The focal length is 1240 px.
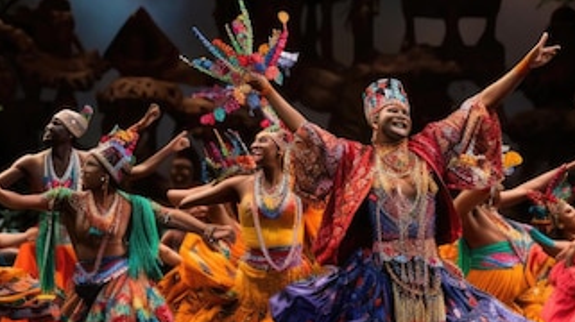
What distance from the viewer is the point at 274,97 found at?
5005 millimetres

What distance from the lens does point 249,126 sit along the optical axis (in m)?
12.6

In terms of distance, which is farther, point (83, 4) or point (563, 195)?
point (83, 4)

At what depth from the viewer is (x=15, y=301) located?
5.98m

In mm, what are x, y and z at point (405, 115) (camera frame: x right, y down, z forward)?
(480, -186, 5042)

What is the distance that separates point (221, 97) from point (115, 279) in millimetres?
878

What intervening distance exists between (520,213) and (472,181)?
7494mm

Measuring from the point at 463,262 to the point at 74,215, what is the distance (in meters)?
2.15

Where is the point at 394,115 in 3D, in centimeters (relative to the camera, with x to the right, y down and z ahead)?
(43, -18, 502)

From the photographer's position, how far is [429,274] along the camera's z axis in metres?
4.90

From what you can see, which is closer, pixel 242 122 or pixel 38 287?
pixel 38 287

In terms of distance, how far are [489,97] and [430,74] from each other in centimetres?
756

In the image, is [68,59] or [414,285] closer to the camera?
[414,285]

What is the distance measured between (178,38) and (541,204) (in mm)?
6627

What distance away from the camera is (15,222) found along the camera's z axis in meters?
11.3

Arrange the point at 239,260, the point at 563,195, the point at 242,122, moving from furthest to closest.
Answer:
the point at 242,122, the point at 563,195, the point at 239,260

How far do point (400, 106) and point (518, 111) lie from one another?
26.2 feet

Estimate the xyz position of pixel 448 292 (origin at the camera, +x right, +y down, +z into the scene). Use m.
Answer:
(0.65, 0.53, 4.97)

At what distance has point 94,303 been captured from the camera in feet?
17.0

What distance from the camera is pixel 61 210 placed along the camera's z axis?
5.24 m

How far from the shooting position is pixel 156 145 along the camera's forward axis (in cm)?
1270

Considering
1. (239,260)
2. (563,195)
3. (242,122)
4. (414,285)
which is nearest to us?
(414,285)

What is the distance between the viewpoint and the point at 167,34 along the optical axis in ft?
42.5
